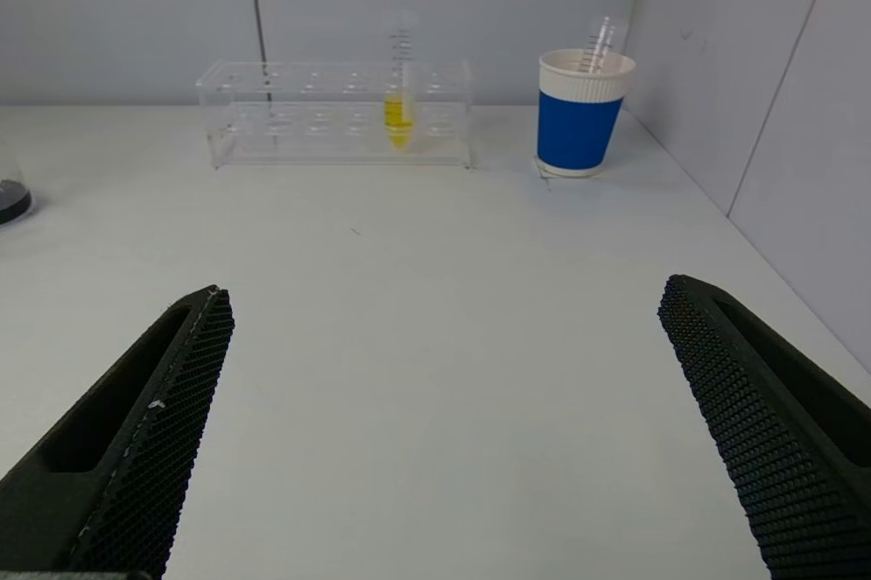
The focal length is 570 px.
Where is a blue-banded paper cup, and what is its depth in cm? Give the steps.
Pixel: (579, 94)
Opposite edges: (584, 175), (587, 72)
Size in the image = √((587 − 584)² + (175 − 72)²) = 103 px
Actual size ≈ 8.9 cm
Depth = focal length × actual size ÷ size in the image = 570 × 8.9 ÷ 103 = 49.3 cm
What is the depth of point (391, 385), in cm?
30.4
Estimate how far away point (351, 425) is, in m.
0.28
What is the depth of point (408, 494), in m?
0.25
